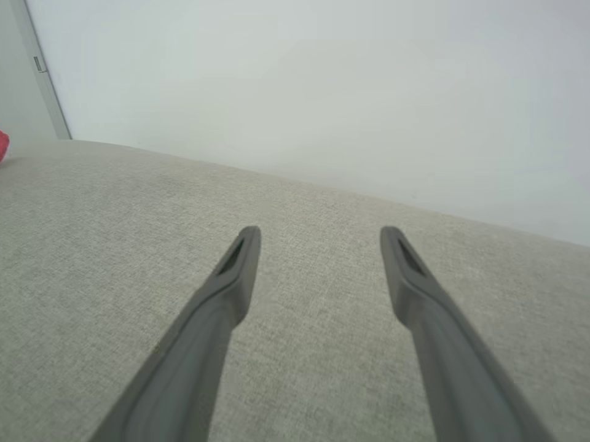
(1) Is pixel (x=219, y=85) in front of pixel (x=198, y=196), as seen from the camera? (Y/N)
Solution: N
(2) Distance between pixel (x=209, y=18) and pixel (x=350, y=301) please
Solution: About 0.56 metres
(3) Depth of pixel (x=227, y=204) from the viewer?
Solution: About 0.29 metres
(4) If I'm looking through this camera, how far away is pixel (x=411, y=398)?
Solution: About 0.13 metres
(5) Give the depth of pixel (x=350, y=301) relative to the camera.
Solution: About 0.18 metres
(6) From the camera's point of view, is pixel (x=209, y=18) more than 1 metre away? (Y/N)
Solution: N
